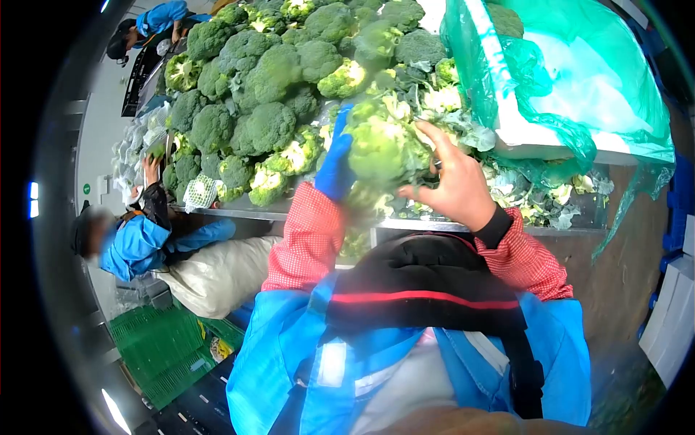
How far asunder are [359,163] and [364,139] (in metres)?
0.034

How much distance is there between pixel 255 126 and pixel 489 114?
45.1cm

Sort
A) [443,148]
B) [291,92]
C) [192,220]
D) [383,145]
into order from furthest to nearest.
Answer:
[192,220], [291,92], [383,145], [443,148]

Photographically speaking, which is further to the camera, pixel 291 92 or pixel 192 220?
pixel 192 220

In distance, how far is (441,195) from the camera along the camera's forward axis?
0.866ft

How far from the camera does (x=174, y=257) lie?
81.9 cm

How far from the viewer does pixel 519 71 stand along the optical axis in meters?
0.224

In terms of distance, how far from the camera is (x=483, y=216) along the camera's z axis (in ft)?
0.858

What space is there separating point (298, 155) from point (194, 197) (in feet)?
1.583

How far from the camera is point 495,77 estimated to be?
0.228 metres

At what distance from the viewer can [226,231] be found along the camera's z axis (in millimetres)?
1062

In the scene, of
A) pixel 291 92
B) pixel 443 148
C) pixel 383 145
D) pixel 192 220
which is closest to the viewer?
pixel 443 148

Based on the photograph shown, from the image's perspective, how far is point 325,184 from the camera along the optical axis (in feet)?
1.114

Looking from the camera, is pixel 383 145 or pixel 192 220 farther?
pixel 192 220

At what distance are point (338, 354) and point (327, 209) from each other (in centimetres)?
22.0

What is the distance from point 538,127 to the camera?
0.221 m

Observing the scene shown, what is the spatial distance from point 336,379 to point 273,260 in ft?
0.843

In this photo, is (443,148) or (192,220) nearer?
(443,148)

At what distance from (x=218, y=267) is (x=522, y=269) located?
1281 mm

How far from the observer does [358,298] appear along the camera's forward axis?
0.238 meters

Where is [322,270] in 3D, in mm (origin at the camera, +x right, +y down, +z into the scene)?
(-84, 93, 368)

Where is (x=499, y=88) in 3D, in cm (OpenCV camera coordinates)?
(17.4, -17.3, 23.0)

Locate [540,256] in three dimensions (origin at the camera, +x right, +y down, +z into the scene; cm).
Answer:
(22.1, 5.2, 22.8)
